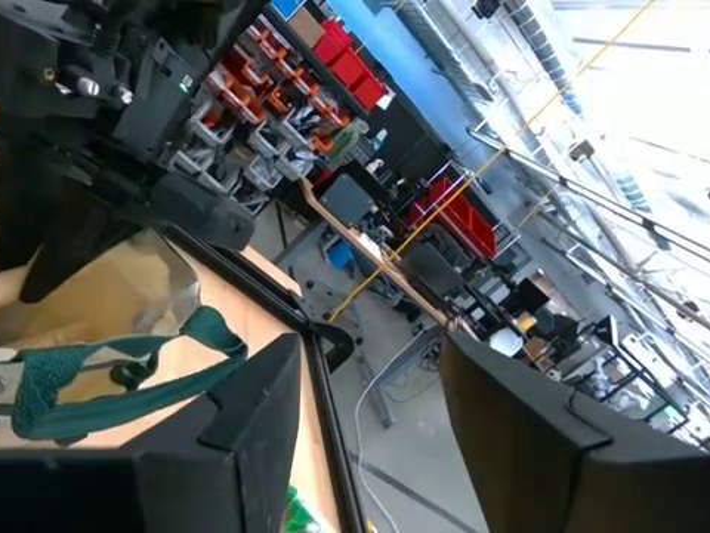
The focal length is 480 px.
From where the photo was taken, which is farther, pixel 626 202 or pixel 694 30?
pixel 626 202

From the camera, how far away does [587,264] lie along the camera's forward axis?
560.5cm

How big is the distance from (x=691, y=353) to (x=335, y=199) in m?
4.904

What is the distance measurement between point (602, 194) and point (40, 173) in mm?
5571

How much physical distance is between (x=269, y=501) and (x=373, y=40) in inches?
200.06

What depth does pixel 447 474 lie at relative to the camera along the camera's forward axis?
129.29 inches

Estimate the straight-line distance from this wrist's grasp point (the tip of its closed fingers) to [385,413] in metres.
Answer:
3.248

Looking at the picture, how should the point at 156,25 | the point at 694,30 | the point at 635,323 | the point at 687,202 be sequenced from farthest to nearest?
the point at 635,323
the point at 687,202
the point at 694,30
the point at 156,25

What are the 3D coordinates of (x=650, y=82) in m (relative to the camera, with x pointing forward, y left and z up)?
(3.995, -2.376, 1.488)

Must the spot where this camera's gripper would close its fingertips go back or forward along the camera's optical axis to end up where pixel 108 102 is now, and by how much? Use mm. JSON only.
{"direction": "forward", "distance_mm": 85}

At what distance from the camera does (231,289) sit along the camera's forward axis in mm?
664

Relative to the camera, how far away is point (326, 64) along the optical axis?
219.6cm

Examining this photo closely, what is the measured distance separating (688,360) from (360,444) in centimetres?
441.2

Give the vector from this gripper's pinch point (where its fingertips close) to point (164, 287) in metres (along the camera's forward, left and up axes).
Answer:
(0.148, 0.109, 0.007)

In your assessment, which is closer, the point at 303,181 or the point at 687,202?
the point at 303,181

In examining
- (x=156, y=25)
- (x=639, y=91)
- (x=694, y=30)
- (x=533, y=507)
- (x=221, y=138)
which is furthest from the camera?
(x=639, y=91)

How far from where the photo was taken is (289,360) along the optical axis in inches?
3.44

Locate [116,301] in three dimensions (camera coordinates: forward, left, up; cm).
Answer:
(25.9, 13.5, -2.0)

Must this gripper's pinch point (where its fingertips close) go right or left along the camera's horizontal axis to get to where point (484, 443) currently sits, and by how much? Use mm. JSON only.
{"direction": "right", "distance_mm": 19}

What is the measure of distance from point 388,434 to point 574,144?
11.768 feet

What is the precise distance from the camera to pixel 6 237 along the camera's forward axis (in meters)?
0.227

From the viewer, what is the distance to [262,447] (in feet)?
0.225

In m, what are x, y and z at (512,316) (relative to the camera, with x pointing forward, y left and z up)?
(5.202, -1.670, -0.531)

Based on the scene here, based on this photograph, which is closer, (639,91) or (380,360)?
(380,360)

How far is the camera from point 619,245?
540.6 centimetres

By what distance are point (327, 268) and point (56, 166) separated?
4145 mm

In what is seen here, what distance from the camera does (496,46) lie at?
4495mm
